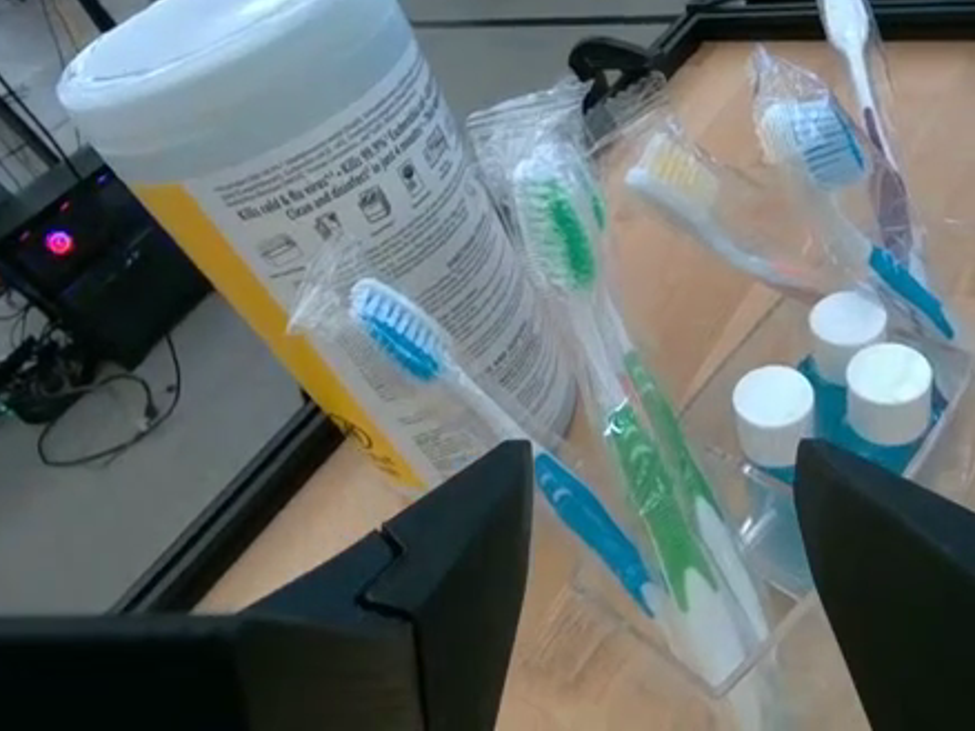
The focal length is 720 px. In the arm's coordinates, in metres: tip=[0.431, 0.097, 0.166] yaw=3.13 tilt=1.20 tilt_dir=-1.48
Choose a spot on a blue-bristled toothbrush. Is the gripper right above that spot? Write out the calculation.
Blue-bristled toothbrush: at (398, 327)
Where the gripper would land: below the image
Gap right in the image ≈ -0.061 m
Gap up in the image ≈ 0.058 m
Image right, in the arm's axes = (cos(yaw), sin(yaw)) = (cos(3.13), sin(3.13)) = (-1.000, 0.012)
Image up, in the arm's axes = (-sin(yaw), cos(yaw)) = (-0.012, -1.000)
Move = gap right × image right + gap up × image up = -0.061 × (-1.000, 0.012) + 0.058 × (-0.012, -1.000) = (0.060, -0.059) m
New position = tip + move = (0.431, 0.097) + (0.060, -0.059) = (0.491, 0.038) m
Distance to move = √(0.060² + (-0.059)²) = 0.084 m
Lined up (within 0.02 m)? 0.084 ≥ 0.02, so no
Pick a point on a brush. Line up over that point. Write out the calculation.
Brush: at (669, 176)
Where the gripper would land: below the image
Gap right in the image ≈ 0.007 m
Gap up in the image ≈ 0.090 m
Image right, in the arm's axes = (cos(yaw), sin(yaw)) = (cos(3.13), sin(3.13)) = (-1.000, 0.012)
Image up, in the arm's axes = (-sin(yaw), cos(yaw)) = (-0.012, -1.000)
Move = gap right × image right + gap up × image up = 0.007 × (-1.000, 0.012) + 0.090 × (-0.012, -1.000) = (-0.008, -0.090) m
New position = tip + move = (0.431, 0.097) + (-0.008, -0.090) = (0.423, 0.007) m
Distance to move = √((-0.008)² + (-0.090)²) = 0.090 m
Lined up to begin with (within 0.02 m)? 0.090 ≥ 0.02, so no
